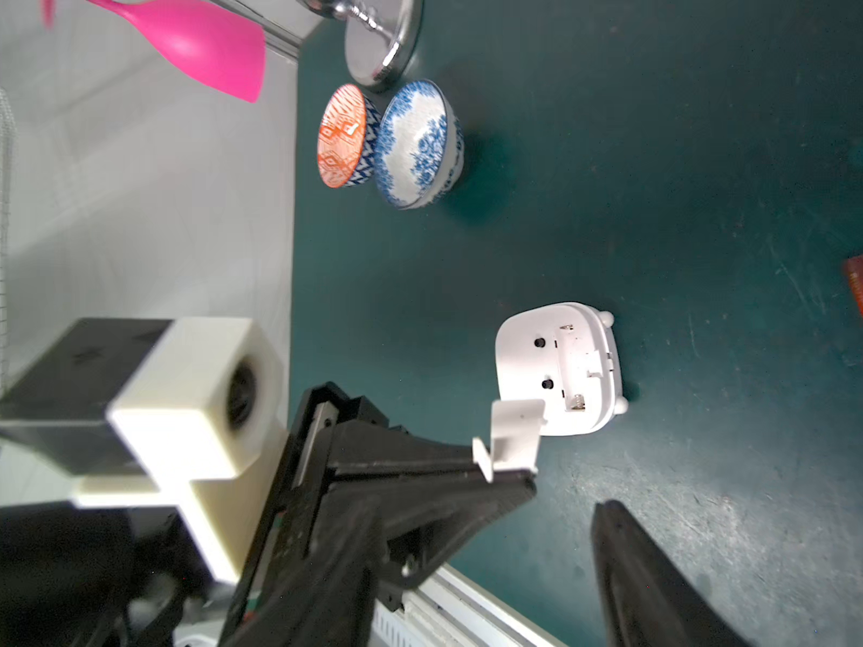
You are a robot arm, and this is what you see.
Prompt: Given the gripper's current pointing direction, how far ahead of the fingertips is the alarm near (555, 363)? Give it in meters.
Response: 0.166

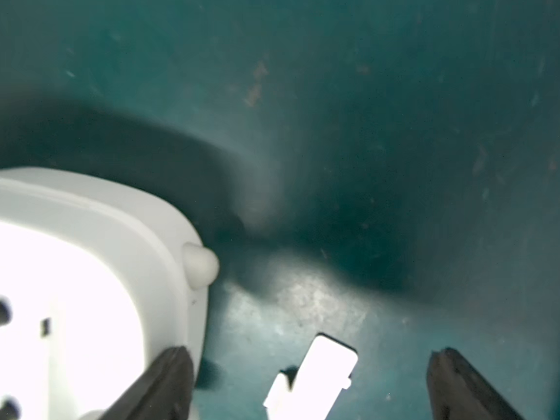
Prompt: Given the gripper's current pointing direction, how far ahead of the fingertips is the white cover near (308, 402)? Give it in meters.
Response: 0.019

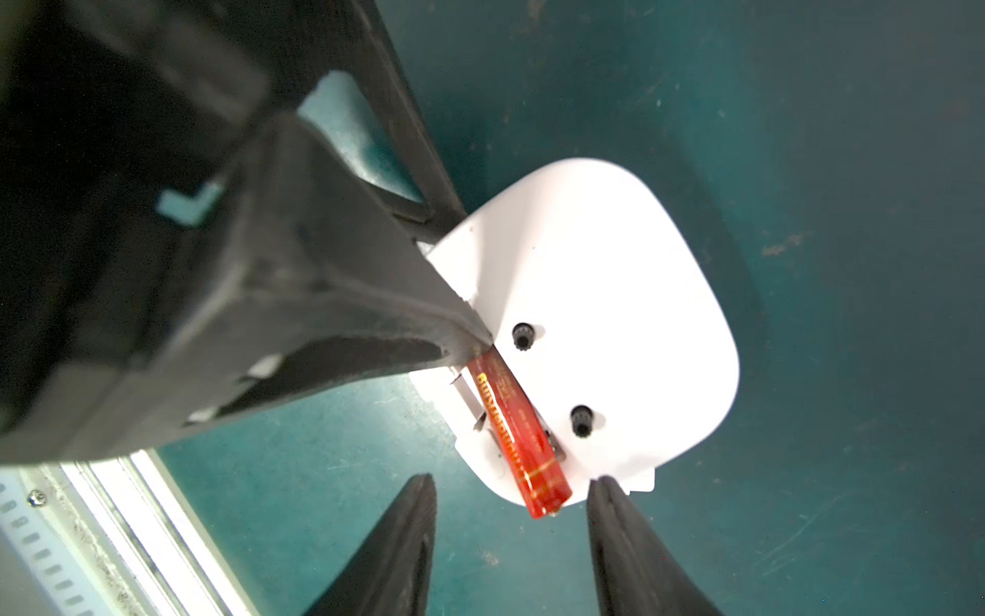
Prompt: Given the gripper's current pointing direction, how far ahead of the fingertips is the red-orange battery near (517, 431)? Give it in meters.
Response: 0.019

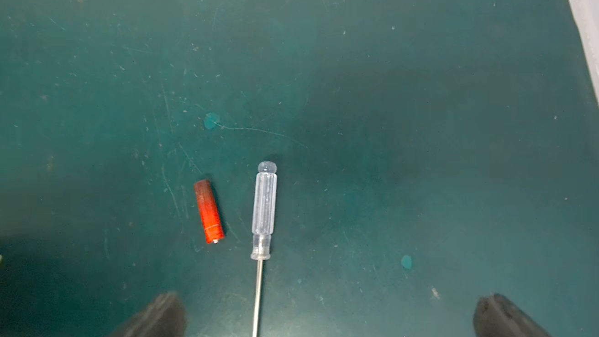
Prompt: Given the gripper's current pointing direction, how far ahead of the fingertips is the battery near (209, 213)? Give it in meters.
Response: 0.152

